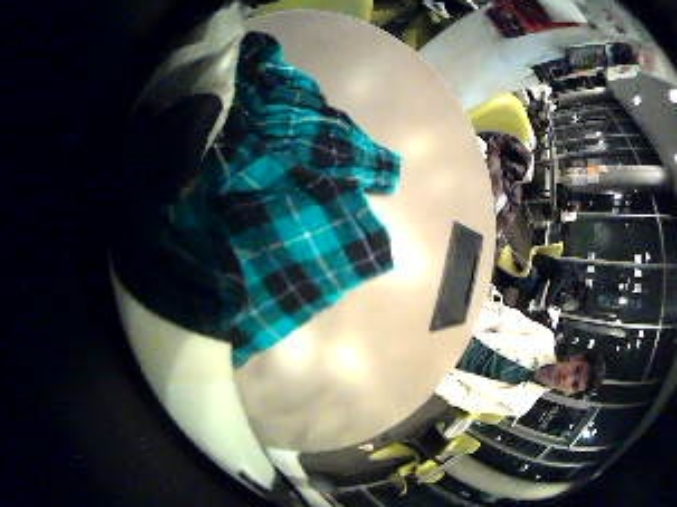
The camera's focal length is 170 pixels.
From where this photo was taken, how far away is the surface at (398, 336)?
26.9 cm.

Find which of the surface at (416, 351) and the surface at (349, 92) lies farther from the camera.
The surface at (416, 351).

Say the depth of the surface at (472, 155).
25.4 cm.

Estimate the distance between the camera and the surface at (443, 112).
21.7 cm.

